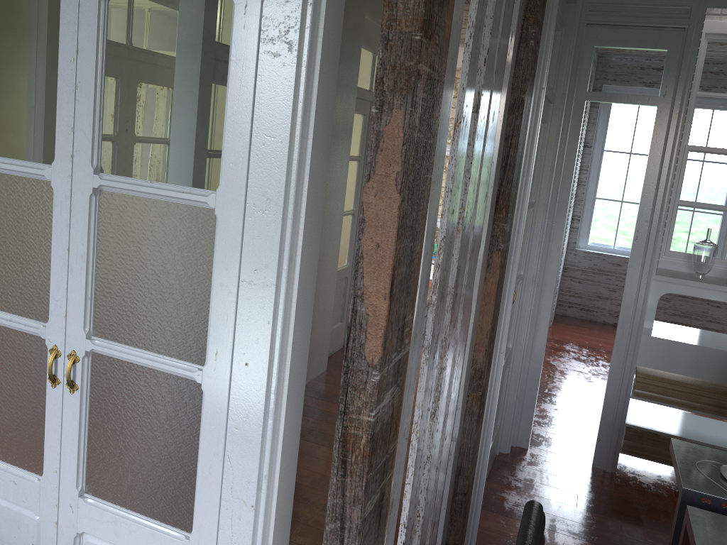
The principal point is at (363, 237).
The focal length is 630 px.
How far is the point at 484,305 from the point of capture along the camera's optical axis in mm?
2275

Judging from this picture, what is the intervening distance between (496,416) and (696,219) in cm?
168

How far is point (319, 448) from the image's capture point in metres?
3.61

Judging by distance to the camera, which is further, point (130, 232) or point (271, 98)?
point (130, 232)

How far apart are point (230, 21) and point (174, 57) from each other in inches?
6.7

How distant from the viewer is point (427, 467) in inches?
72.4

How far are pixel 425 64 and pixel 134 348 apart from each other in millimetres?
1069

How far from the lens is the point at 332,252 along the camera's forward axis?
15.0 ft

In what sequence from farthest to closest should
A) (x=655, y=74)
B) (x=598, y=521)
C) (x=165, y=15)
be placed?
(x=655, y=74), (x=598, y=521), (x=165, y=15)

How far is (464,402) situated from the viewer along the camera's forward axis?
7.44ft

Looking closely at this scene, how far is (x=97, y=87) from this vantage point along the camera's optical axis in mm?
1554

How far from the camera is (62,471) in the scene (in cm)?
172

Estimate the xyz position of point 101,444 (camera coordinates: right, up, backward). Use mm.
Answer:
(-703, -555, -1684)

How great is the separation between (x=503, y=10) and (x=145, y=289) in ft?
4.05

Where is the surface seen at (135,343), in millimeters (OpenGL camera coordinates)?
(-581, -270, -1605)

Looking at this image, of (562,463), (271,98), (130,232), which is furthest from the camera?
(562,463)

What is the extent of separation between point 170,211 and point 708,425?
11.9ft

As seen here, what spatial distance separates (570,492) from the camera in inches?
136

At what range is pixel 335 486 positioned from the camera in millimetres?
1103

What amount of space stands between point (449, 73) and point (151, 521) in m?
1.35

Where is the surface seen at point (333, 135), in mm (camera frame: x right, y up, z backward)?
(-204, 693, -4259)

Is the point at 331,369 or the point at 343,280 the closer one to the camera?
the point at 331,369

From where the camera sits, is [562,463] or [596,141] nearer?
[562,463]
